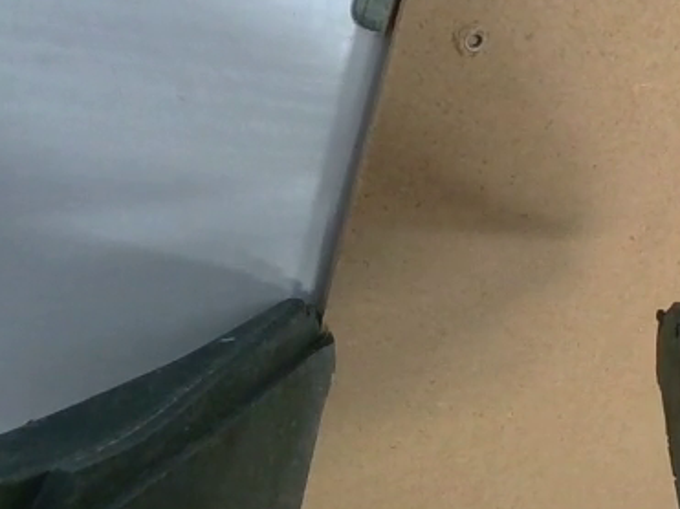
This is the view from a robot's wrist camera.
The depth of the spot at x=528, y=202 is 6in.
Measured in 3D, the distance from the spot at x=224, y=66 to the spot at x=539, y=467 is 5in.
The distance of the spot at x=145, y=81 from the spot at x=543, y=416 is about 4in.
